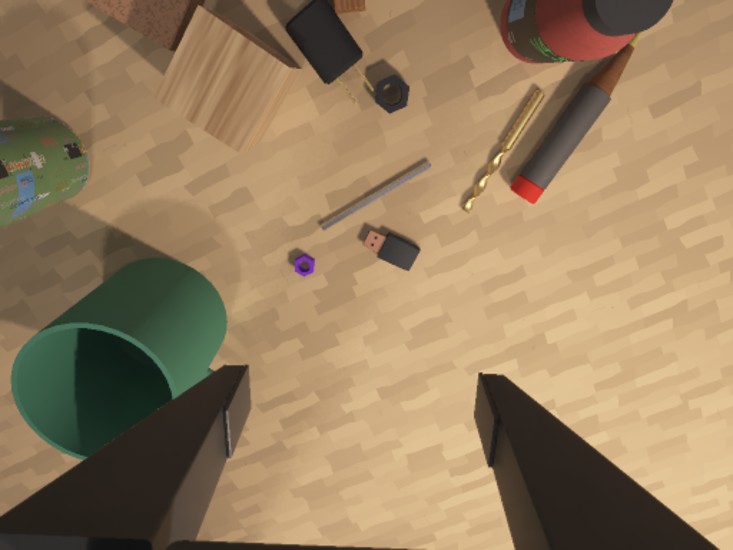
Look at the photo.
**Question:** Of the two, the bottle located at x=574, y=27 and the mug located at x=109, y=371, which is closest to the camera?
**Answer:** bottle

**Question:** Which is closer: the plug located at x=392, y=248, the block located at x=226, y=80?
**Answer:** block

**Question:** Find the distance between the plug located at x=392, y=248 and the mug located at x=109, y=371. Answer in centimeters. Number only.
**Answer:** 21.0

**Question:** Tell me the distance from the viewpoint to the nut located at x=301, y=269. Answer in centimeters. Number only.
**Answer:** 35.3

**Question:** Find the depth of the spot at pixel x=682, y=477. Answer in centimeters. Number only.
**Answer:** 41.8

